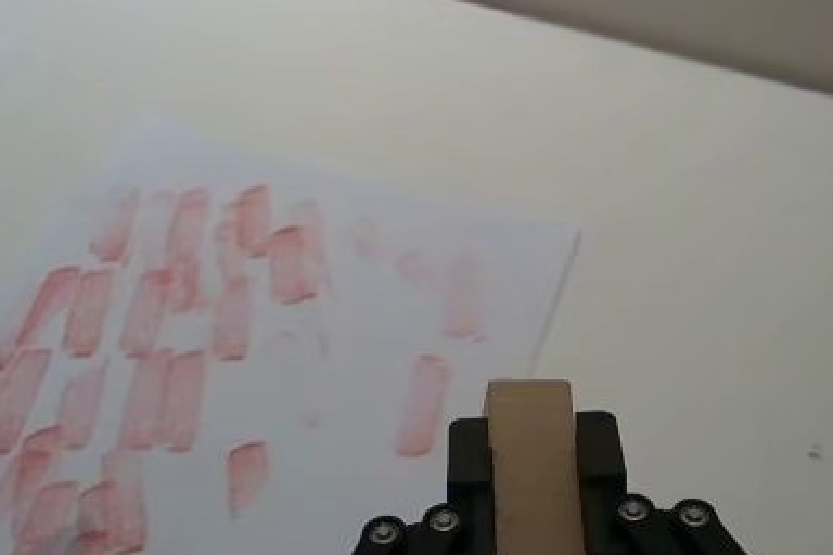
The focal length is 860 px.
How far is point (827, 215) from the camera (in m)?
0.381
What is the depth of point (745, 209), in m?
0.382
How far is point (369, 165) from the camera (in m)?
0.389
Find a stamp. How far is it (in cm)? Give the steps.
Position in the image: (534, 514)
Edges: (495, 500), (579, 496)
Size in pixels = sqrt((579 - 495)^2 + (500 - 496)^2) = 84 px
Actual size: about 1.6 cm
Distance = focal length * actual size / size in pixels = 860 * 1.6 / 84 = 16.4 cm
